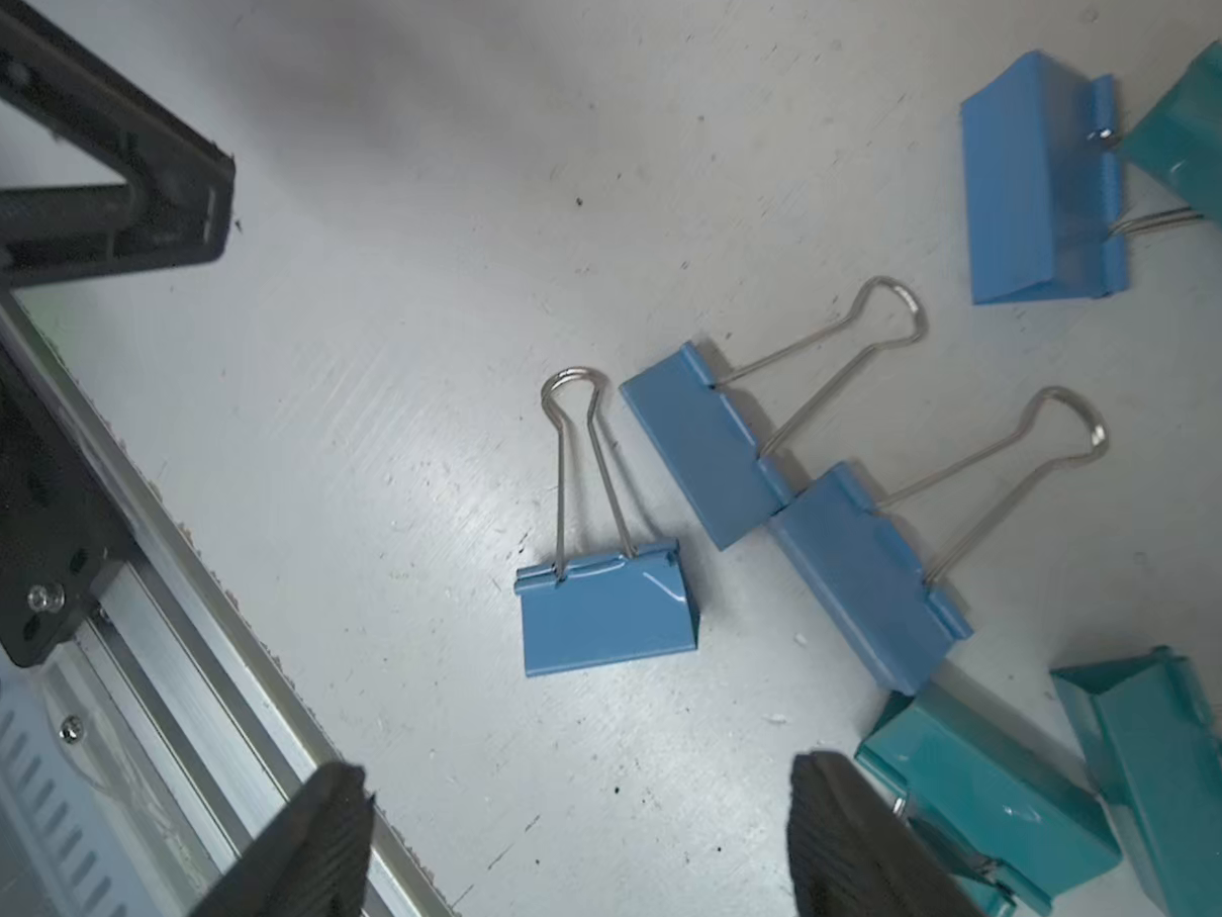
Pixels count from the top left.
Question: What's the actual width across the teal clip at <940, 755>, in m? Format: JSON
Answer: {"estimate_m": 0.027}

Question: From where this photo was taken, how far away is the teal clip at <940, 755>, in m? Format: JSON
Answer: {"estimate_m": 0.160}

